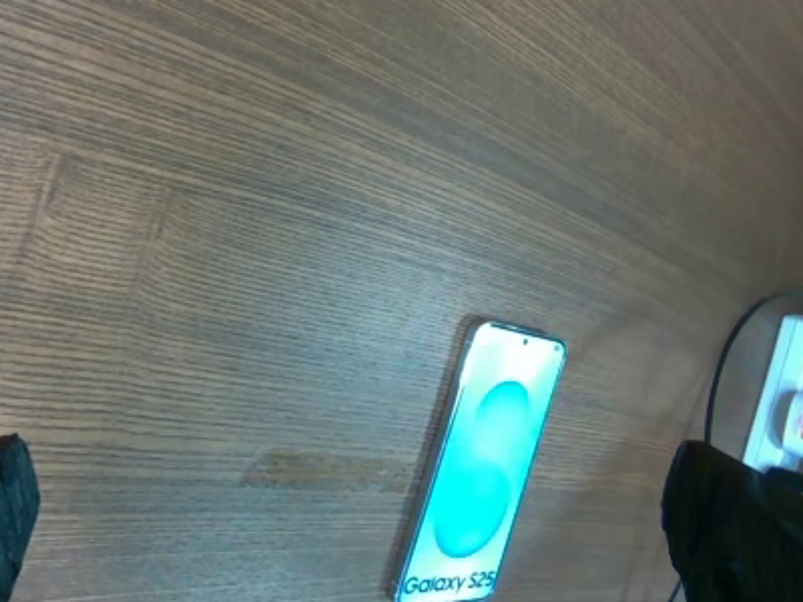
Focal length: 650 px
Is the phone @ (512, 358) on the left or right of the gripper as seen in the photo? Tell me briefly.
Right for the phone.

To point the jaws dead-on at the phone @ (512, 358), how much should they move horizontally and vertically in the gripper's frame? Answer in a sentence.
Shift 7.6 cm to the right and 12.1 cm down.

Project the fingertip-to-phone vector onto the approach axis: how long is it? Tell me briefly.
Approx. 19.5 cm.

